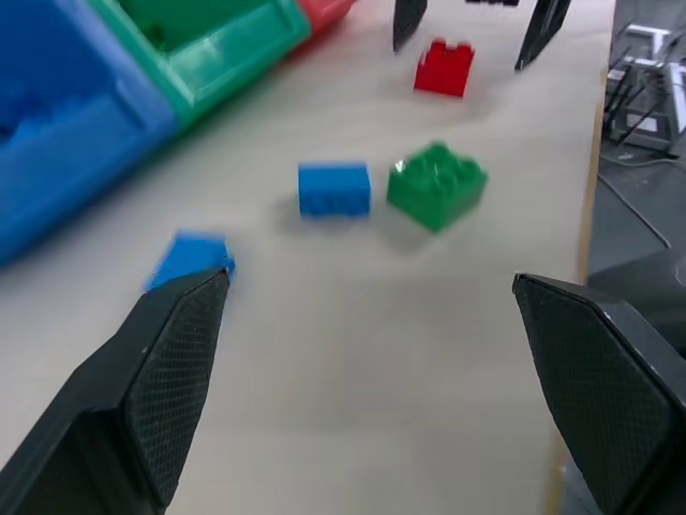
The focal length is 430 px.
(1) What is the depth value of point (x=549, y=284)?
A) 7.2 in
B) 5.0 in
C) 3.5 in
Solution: C)
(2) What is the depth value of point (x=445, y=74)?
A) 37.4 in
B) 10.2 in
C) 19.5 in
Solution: B)
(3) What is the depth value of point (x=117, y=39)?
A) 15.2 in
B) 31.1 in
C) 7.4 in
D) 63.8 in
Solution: C)
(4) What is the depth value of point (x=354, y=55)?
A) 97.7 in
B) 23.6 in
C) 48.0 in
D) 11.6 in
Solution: D)
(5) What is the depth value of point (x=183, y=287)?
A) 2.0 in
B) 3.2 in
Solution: B)
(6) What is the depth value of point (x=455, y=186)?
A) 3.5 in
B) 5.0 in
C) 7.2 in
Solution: C)
